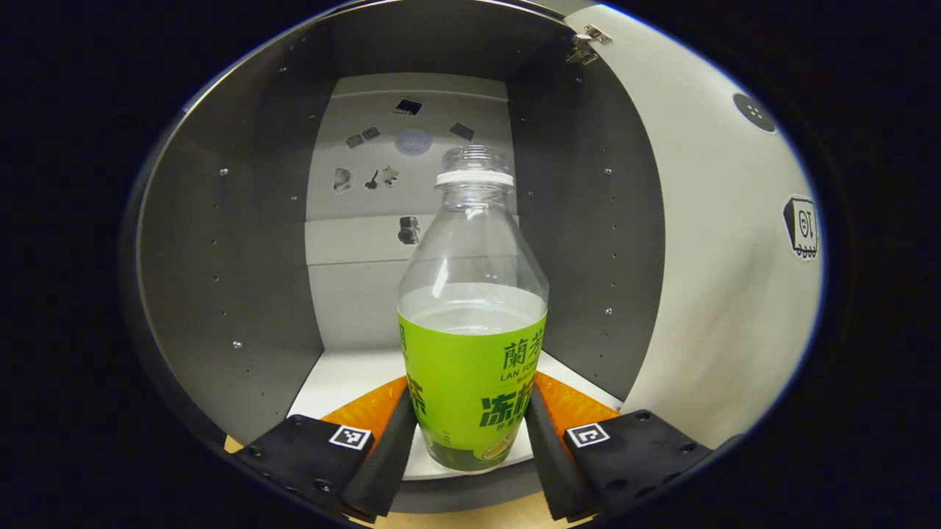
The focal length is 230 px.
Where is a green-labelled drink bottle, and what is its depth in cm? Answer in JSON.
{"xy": [472, 323], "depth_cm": 7.8}
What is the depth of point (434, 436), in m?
0.092
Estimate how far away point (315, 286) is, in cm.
31.6
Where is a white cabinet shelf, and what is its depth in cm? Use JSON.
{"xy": [345, 375], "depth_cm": 25.1}
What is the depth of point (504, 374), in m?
0.080
